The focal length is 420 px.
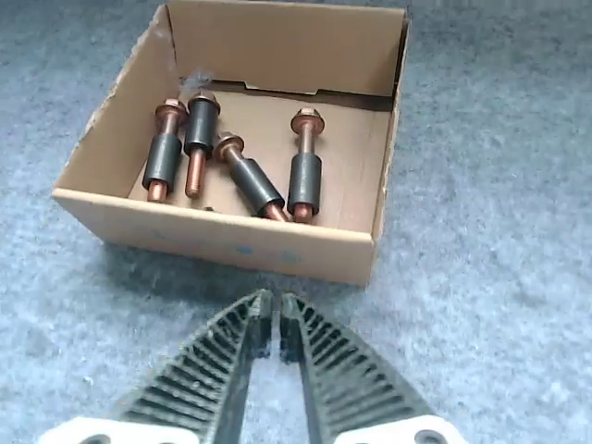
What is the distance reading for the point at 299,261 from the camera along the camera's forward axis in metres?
0.20

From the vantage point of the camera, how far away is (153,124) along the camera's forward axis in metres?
0.27

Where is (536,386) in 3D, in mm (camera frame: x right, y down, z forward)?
(102, 73, 185)

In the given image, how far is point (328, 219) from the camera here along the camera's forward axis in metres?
0.23

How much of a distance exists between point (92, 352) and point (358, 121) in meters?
0.20

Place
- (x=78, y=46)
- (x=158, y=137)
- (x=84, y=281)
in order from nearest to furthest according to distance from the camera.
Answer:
(x=84, y=281) < (x=158, y=137) < (x=78, y=46)

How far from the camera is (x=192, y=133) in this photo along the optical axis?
25.0 centimetres

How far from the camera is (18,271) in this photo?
0.23 metres

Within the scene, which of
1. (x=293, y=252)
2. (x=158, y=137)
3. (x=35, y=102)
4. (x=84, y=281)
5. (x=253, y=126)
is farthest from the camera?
(x=35, y=102)

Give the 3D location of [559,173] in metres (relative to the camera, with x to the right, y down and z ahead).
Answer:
(0.144, -0.028, 0.239)

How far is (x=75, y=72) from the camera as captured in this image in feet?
1.03

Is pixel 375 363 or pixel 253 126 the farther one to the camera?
pixel 253 126

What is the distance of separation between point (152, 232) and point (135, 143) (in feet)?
0.24

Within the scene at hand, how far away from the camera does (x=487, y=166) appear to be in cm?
24.6

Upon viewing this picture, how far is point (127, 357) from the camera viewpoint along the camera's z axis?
0.20 meters

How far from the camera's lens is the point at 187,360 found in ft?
0.30

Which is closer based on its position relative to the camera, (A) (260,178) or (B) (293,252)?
(B) (293,252)

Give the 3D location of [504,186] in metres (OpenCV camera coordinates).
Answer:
(0.112, -0.020, 0.238)

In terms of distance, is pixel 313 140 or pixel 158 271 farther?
pixel 313 140

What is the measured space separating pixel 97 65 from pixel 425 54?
243 millimetres

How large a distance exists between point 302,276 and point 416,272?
5.9cm

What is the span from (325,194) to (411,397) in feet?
0.54

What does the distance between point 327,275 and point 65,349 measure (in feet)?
0.45
